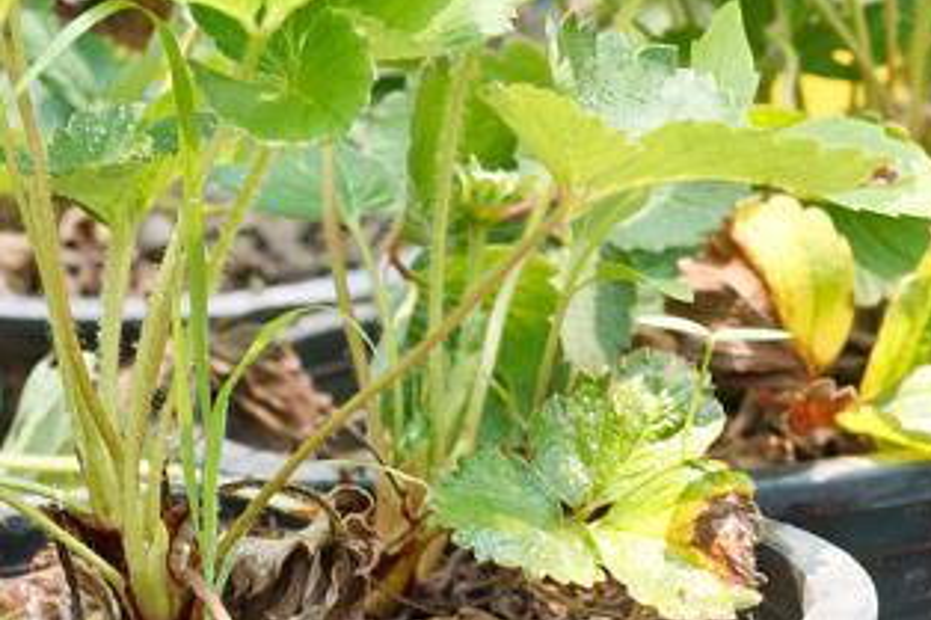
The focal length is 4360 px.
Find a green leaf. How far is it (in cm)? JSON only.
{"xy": [671, 149], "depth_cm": 86.3}
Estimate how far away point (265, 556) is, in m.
0.946
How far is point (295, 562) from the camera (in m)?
0.954
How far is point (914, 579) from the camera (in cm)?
112.4
